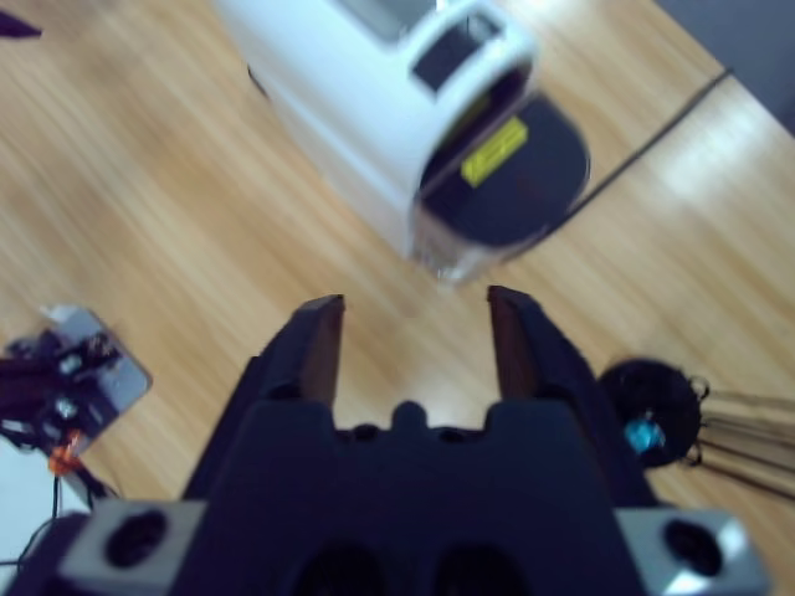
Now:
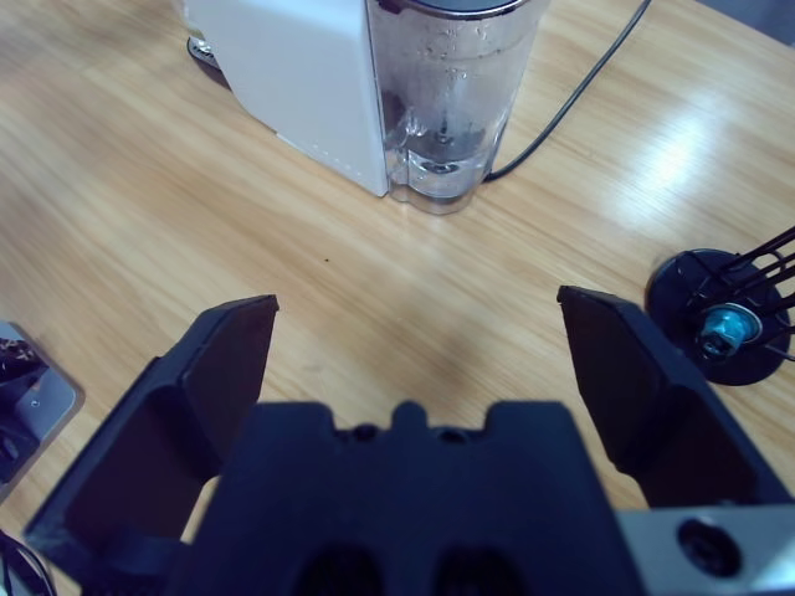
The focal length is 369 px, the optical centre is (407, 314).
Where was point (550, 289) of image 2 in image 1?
hidden
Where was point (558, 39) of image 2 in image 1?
[599, 120]
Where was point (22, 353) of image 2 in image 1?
[105, 349]
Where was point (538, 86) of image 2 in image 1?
hidden
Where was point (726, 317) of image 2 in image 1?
[641, 427]
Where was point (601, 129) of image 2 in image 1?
[607, 229]
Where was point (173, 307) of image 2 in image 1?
[223, 321]
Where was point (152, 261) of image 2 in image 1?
[208, 279]
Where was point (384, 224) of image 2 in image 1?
[402, 283]
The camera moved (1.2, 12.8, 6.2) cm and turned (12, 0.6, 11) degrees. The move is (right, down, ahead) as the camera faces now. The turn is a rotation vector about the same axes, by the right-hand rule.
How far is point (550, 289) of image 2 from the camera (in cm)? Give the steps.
In image 1: hidden, so can't triangulate
Depth by eye ~ 29.9 cm
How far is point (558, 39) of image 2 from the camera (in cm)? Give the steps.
In image 1: (599, 120)
Lens distortion: small
Without the rotation = (599, 120) rotated by (-12, -0.6, -11) degrees = (548, 182)
Parallax in y = 182 - 39 = 143 px
Pixels from centre = 182 - 314 = -132 px
Depth = (focal length * move down - pixels from centre * move ahead) / parallax = (369 * 12.8 - (-132) * 6.2) / 143 = (4723.2 - (-818.4)) / 143 = 5541.6 / 143 = 38.8 cm
